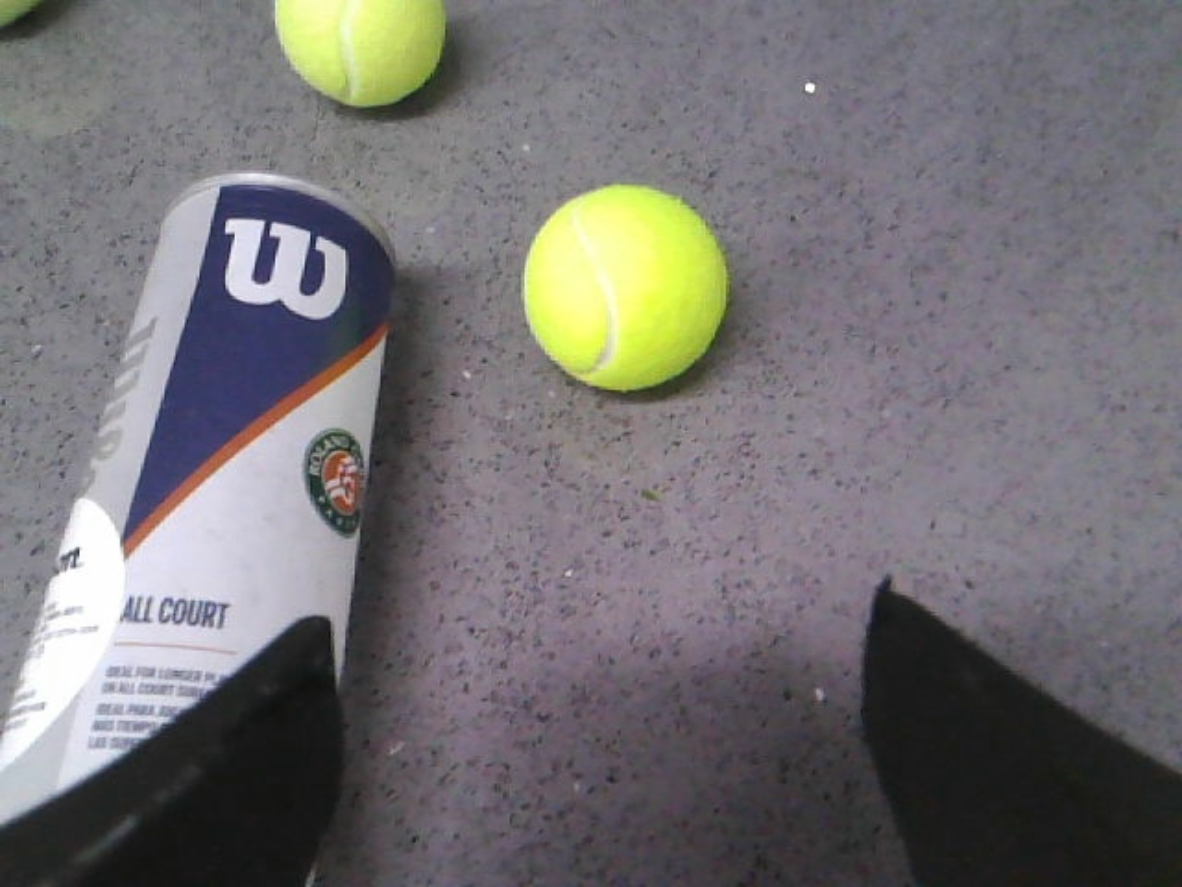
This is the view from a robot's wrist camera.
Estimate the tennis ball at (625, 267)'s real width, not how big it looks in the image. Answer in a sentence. Measured across, the tennis ball at (625, 267) comes to 63 millimeters.
